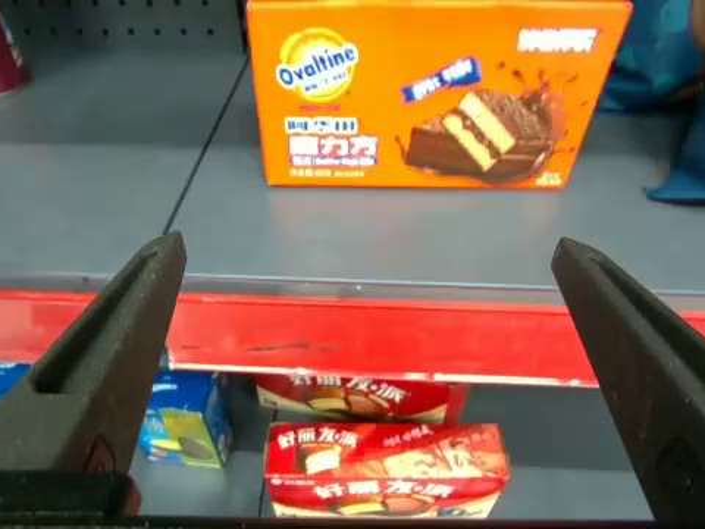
[request] distance camera the orange cake box located at <435, 88>
(Unit: centimeters)
[reply] 23.8 cm
[request] The spot at <335, 324> and the spot at <163, 63>: which of them is farther from the lens?
[reply] the spot at <163, 63>
[request] depth from camera for the spot at <25, 288>
(Unit: centimeters)
[reply] 23.7 cm
[request] So is the spot at <505, 149> further from the camera than 10 cm, would you say?
[reply] yes
